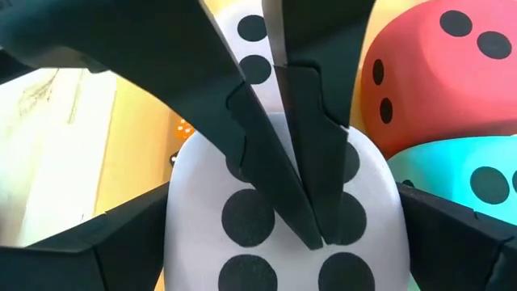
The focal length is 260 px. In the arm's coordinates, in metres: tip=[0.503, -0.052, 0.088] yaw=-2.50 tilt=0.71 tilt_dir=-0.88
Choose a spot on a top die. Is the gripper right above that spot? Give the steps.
Top die: at (439, 83)
Where the gripper would land: (284, 193)
Gap right in the image ~ 0.083 m
Gap up in the image ~ 0.058 m
Image right, in the arm's axes = (cos(yaw), sin(yaw)) = (cos(-2.50), sin(-2.50)) = (-0.801, -0.598)
Image up, in the arm's axes = (-sin(yaw), cos(yaw)) = (0.598, -0.801)
Move = gap right * image right + gap up * image up = 0.083 * (-0.801, -0.598) + 0.058 * (0.598, -0.801) = (-0.032, -0.096) m
Goal = tip + move = (0.503, -0.052) + (-0.032, -0.096) = (0.471, -0.148) m
Length of the move = sqrt((-0.032)**2 + (-0.096)**2) = 0.101 m
Lined up (within 0.02 m)? 0.101 >= 0.02, so no
